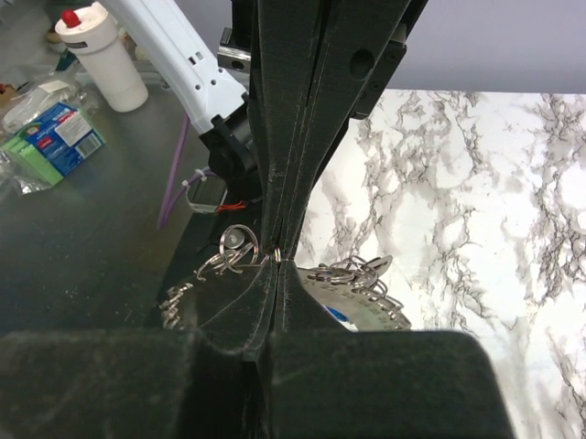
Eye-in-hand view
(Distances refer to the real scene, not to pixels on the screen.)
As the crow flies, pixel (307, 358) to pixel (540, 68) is 723 mm.
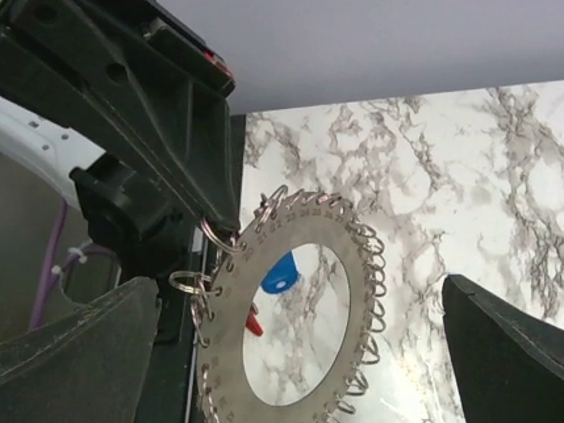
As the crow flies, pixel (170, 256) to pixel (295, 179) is 180 mm.
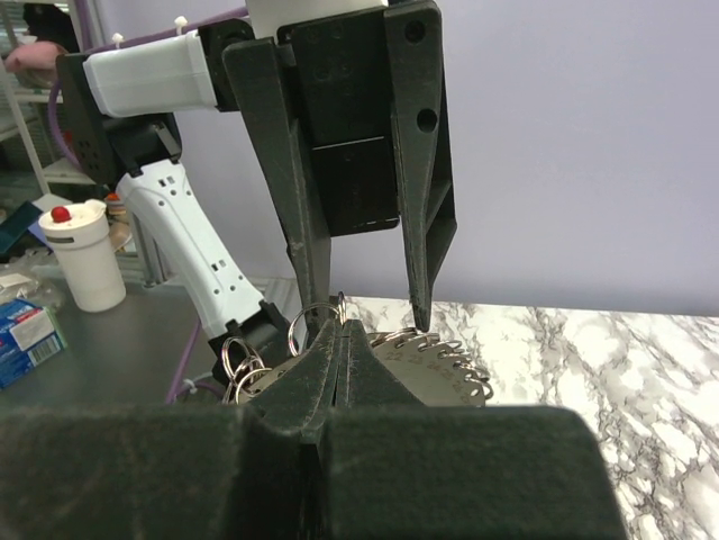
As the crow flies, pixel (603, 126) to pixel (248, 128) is 634 mm.
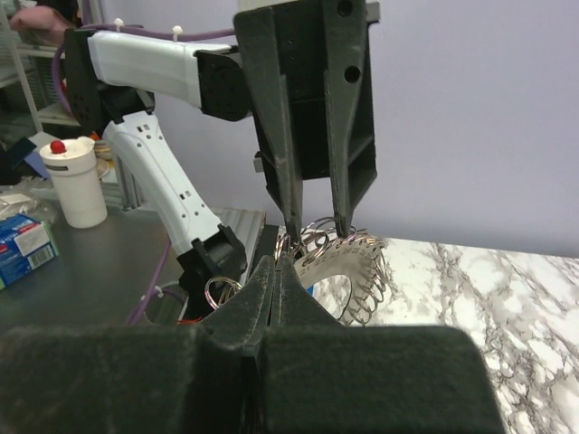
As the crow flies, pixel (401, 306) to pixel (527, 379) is 204 mm.
